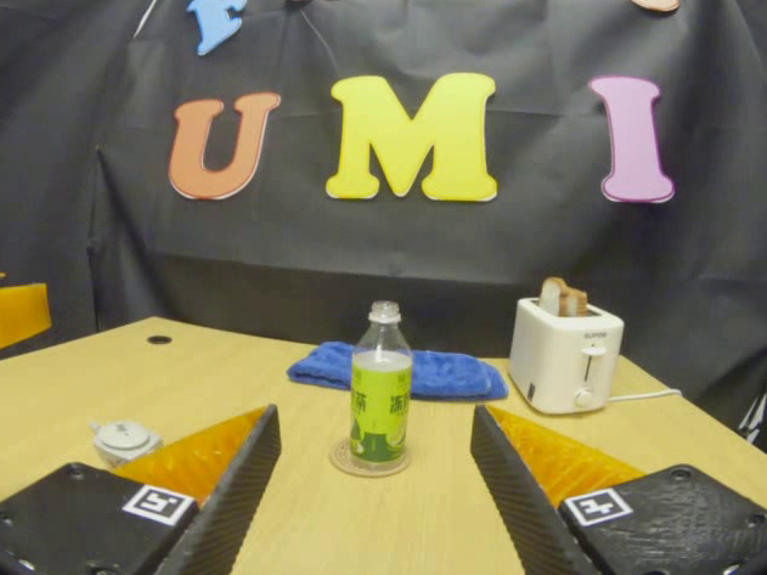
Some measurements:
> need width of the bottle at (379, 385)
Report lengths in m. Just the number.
0.057
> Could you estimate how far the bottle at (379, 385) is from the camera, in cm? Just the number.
34.7
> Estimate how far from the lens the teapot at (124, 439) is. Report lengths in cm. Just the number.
24.8
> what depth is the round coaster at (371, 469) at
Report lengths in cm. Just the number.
36.1
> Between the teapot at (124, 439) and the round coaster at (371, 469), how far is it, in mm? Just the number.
262
